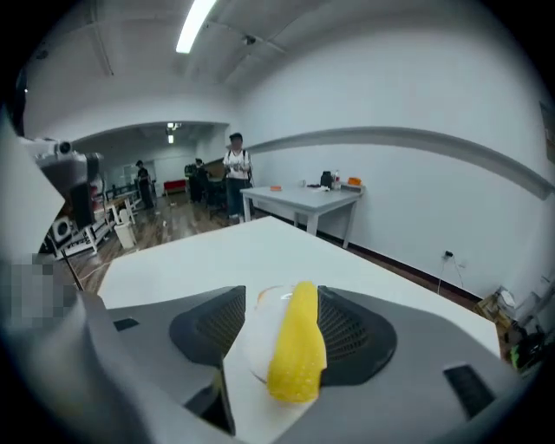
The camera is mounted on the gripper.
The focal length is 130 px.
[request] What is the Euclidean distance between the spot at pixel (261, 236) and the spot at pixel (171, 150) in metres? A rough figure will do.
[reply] approximately 7.2 m
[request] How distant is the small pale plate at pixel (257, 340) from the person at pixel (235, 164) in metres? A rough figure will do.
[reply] approximately 2.1 m
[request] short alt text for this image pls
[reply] Gripper holding yellow corn over a white table
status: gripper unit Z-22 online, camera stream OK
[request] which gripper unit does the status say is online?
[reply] The status says unit Z-22 is online.
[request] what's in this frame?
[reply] A gripper's two dark jaws are around a yellow corn cob over a white table, with another table and a few people further back in the room.
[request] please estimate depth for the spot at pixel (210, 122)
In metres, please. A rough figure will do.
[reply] approximately 2.3 m
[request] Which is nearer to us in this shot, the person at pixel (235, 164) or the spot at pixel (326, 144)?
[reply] the spot at pixel (326, 144)
